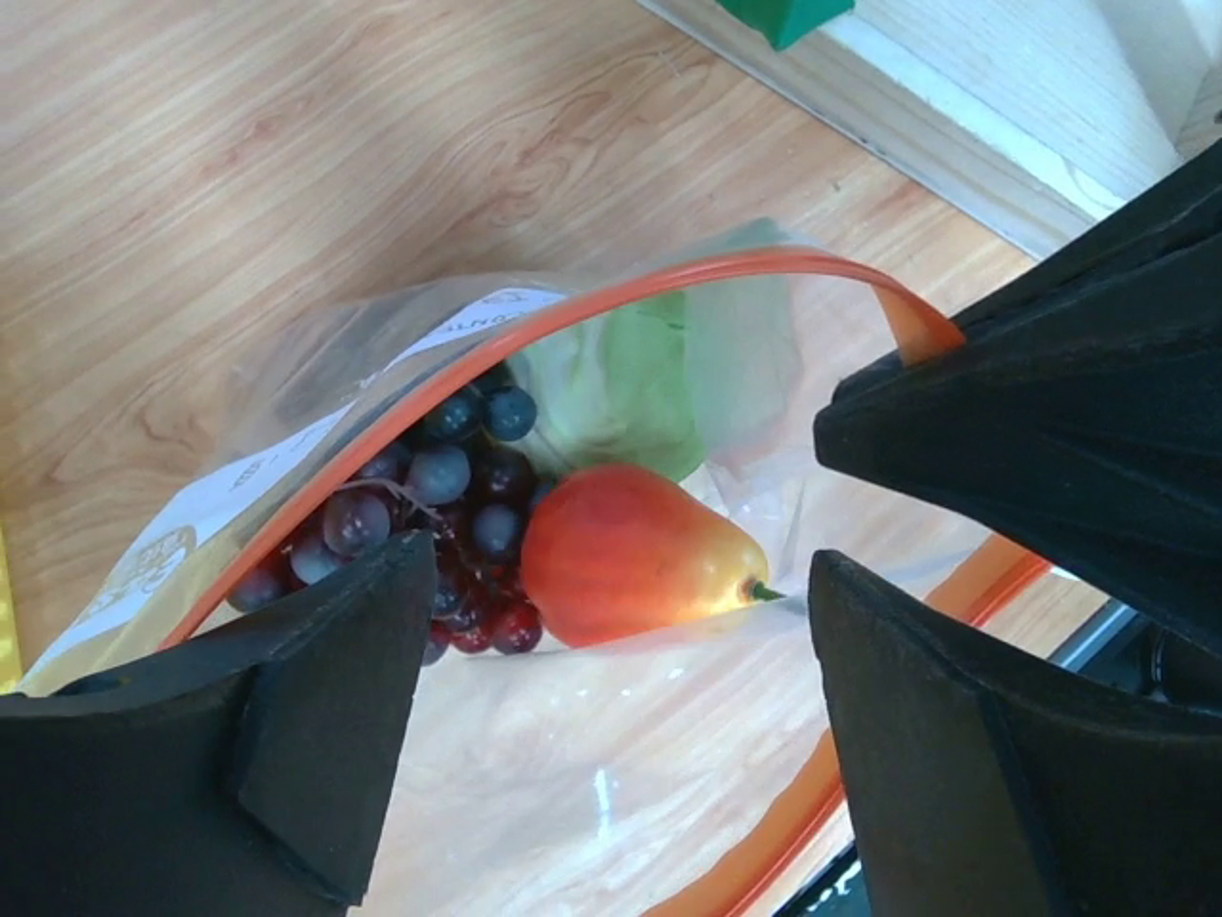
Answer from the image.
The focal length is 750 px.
> Give the 3D distance separating the red-orange pear-shaped toy fruit at (621, 554) and the light-green ball at (611, 392). (Unit: cm)
Approx. 6.1 cm
> Grasp planning: width of the red-orange pear-shaped toy fruit in cm?
Approx. 7.1 cm
